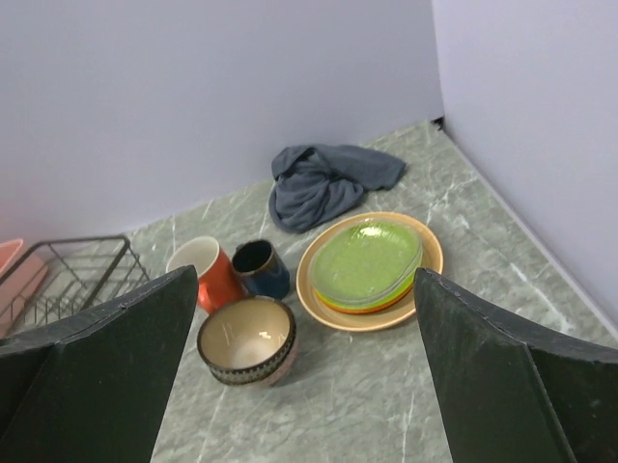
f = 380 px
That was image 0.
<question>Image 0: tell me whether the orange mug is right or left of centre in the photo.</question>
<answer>Left.</answer>
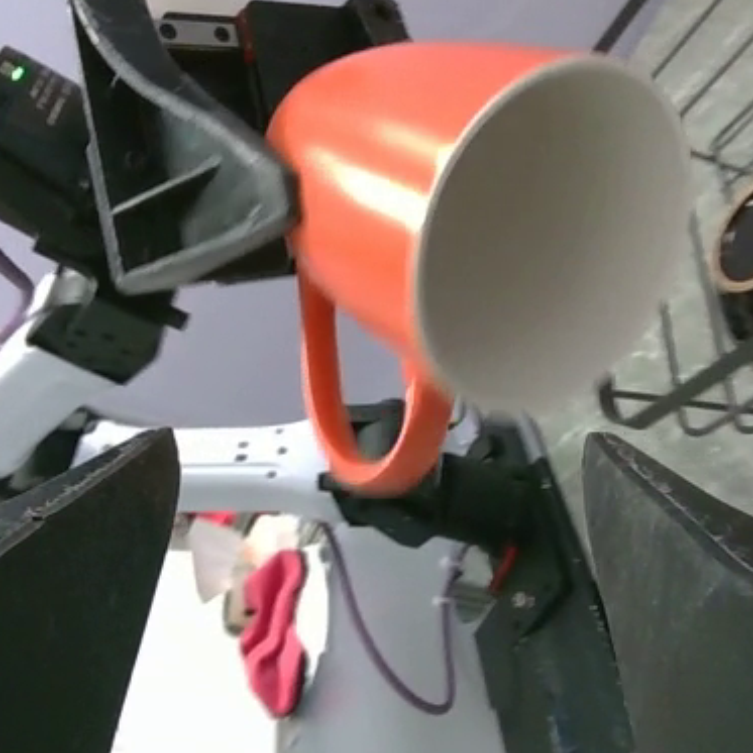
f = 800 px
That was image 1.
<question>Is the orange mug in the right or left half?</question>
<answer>Right.</answer>
